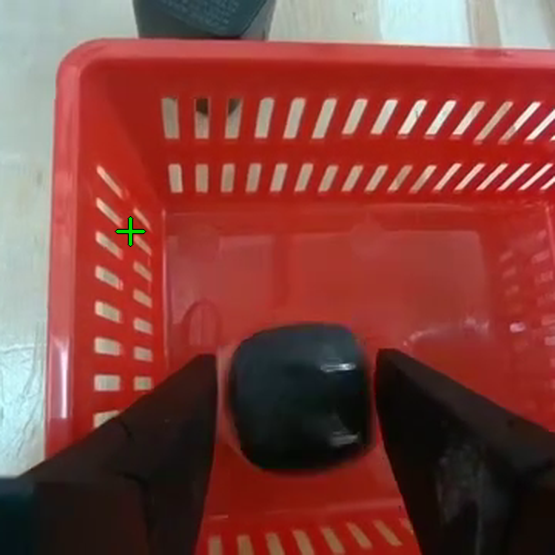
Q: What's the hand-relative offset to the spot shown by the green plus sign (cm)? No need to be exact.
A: left 4 / up 3 / forward 2
